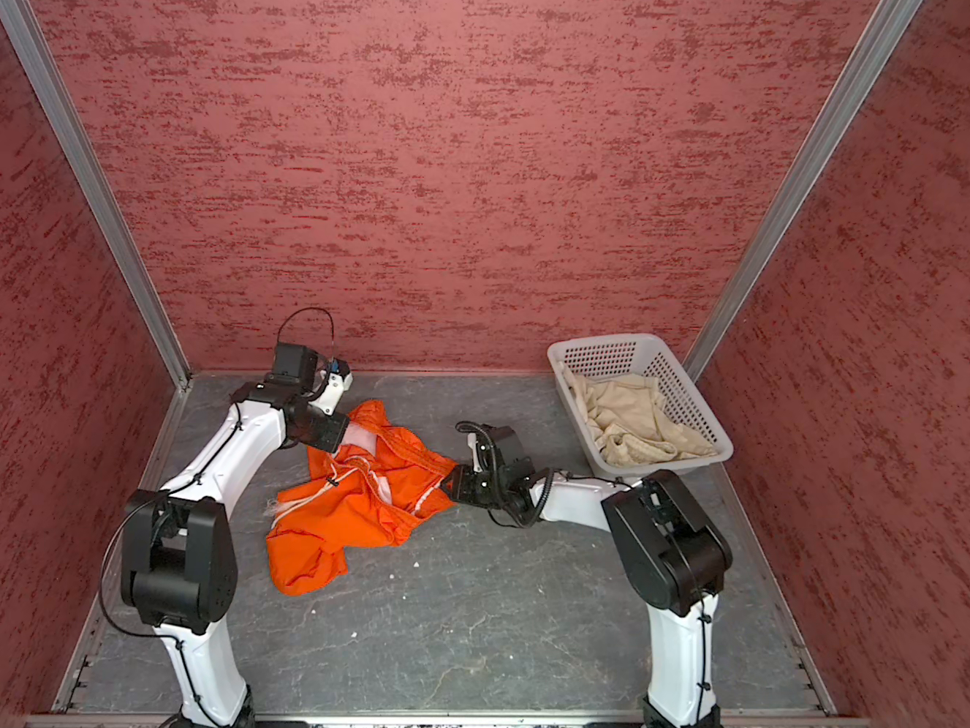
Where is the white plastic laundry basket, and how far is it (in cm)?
(634, 410), 111.2 cm
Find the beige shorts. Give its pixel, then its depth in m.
(625, 417), 1.109 m
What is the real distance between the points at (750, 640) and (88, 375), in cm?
120.3
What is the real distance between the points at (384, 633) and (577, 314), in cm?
75.7
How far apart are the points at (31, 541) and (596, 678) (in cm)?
88.2
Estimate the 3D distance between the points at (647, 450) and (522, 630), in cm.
39.4
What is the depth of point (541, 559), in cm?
94.6
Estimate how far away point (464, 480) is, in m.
0.919
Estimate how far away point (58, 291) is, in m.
0.849
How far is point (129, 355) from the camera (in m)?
1.057
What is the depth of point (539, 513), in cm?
75.9
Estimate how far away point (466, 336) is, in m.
1.188
